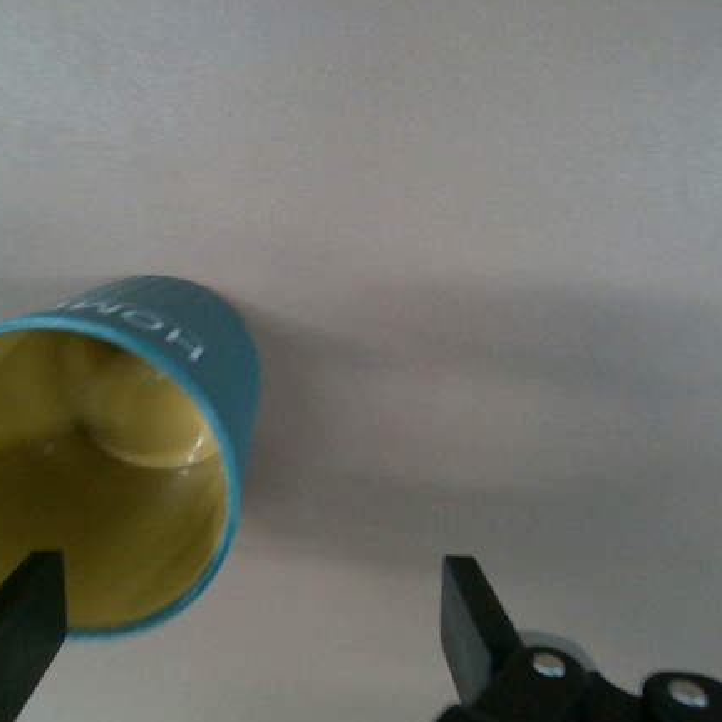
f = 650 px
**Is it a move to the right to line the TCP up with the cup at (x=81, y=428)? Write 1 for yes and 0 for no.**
0

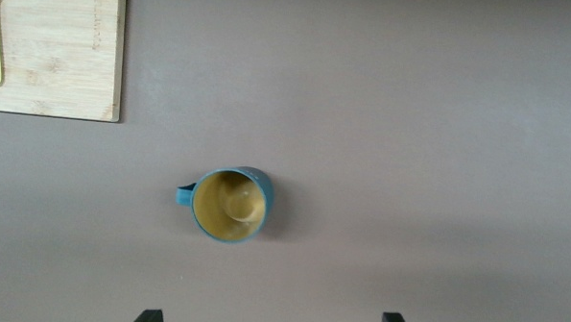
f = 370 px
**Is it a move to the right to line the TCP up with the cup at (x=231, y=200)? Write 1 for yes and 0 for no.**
0

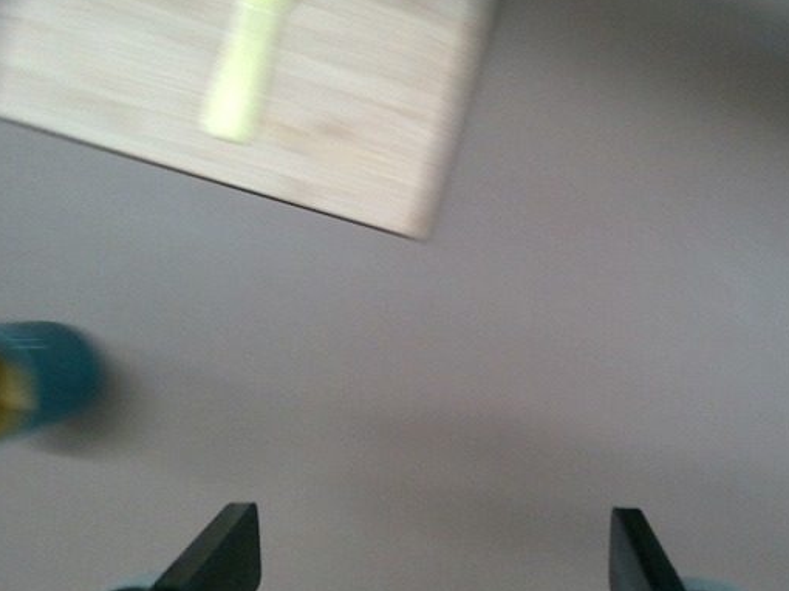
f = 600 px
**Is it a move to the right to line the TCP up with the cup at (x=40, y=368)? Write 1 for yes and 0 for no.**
0

